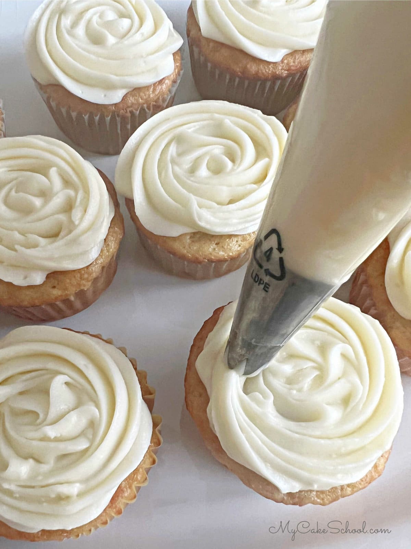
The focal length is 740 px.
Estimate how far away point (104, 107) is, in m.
0.330
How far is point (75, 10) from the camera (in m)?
0.340
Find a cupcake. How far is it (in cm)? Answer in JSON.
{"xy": [300, 406], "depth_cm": 26.6}
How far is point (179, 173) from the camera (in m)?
0.305
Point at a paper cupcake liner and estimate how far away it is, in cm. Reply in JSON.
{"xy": [102, 124], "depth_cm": 33.7}
